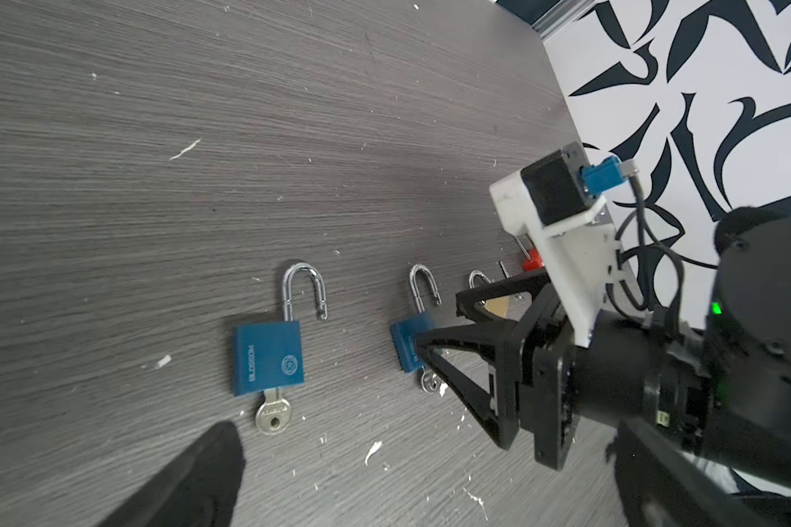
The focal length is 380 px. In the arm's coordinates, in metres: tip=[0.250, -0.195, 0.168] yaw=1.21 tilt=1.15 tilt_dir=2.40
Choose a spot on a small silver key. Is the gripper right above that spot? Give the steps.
Small silver key: pixel (274, 411)
Spot straight below the gripper: (220, 465)
Offset right in the picture ≈ 0.020 m
Offset up in the picture ≈ 0.024 m
Picture right, in the arm's axes = (cos(yaw), sin(yaw)) = (cos(1.21), sin(1.21)) = (0.353, 0.936)
Picture up, in the arm's axes = (-sin(yaw), cos(yaw)) = (-0.936, 0.353)
Move = offset right * picture right + offset up * picture up = 0.020 * (0.353, 0.936) + 0.024 * (-0.936, 0.353) = (-0.015, 0.027) m
Target = tip + move = (0.250, -0.195) + (-0.015, 0.027) = (0.235, -0.168) m
Distance to move = sqrt((-0.015)^2 + 0.027^2) = 0.031 m
Lined up (within 0.02 m)? 0.031 >= 0.02, so no
